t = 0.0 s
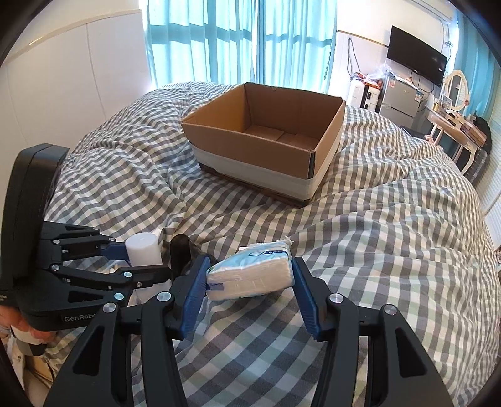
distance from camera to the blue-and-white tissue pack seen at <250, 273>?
Around 4.0 in.

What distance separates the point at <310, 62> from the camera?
It's 65.7 in away.

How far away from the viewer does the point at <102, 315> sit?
The point at <102, 315> sits about 2.1 in away.

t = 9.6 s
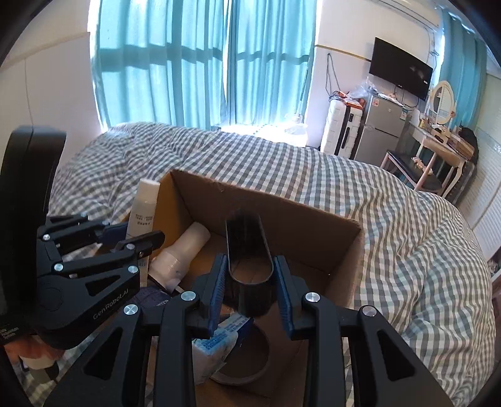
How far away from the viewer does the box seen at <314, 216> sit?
It's 6.4 in away.

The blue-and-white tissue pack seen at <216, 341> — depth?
Close to 4.7 in.

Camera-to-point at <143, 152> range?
About 17.6 in from the camera.

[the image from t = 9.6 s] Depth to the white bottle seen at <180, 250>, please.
It's roughly 8.8 in from the lens.

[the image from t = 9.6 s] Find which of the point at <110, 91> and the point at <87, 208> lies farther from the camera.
The point at <110, 91> is more distant.

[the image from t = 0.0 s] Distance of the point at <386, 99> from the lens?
48.6 in or so.

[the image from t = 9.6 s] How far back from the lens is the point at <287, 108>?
Depth: 75.7 in.

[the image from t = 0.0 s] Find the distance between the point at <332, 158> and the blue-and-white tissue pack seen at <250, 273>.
Close to 10.1 in.

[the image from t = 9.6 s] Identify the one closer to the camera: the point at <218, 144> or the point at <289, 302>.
The point at <289, 302> sits closer.

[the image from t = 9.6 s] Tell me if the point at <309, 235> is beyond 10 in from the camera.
No

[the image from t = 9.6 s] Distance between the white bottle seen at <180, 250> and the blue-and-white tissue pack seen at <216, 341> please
Around 5.1 in, point to point.

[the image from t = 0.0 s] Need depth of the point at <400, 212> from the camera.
Its depth is about 7.4 in.

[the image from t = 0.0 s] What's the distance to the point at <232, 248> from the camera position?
Estimated at 9.2 in.

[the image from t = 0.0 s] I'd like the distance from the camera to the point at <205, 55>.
Roughly 43.7 in.

